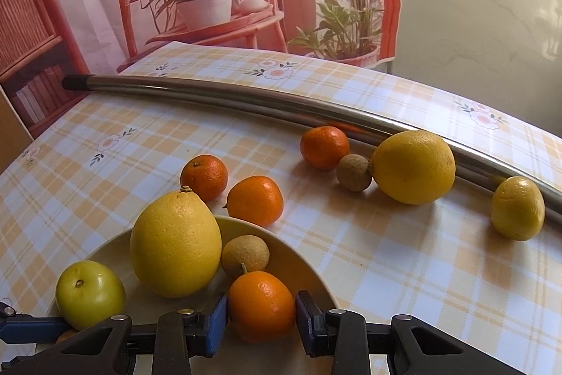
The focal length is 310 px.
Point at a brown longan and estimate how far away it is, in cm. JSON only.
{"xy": [244, 256], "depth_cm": 17.2}
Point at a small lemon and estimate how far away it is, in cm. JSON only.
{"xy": [517, 208], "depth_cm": 15.6}
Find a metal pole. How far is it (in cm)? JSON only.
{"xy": [234, 99], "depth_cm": 30.1}
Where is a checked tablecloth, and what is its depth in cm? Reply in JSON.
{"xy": [398, 268], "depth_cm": 18.7}
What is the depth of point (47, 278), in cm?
22.1
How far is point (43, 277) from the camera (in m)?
0.22
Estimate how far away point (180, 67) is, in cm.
43.2
